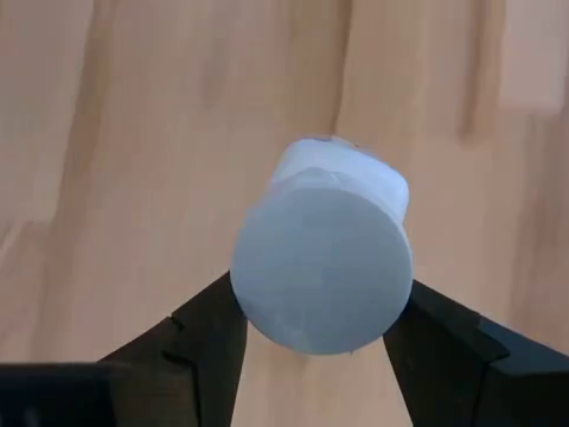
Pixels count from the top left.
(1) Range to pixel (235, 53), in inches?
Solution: 8.1 inches or so.
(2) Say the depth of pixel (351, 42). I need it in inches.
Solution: Close to 8.5 inches.
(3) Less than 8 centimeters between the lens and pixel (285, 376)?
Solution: no
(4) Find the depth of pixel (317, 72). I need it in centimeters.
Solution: It's 21.1 centimeters away.
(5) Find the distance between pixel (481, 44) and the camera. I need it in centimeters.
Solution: Pixel (481, 44) sits about 22.4 centimeters away.
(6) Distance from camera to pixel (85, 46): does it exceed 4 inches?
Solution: yes
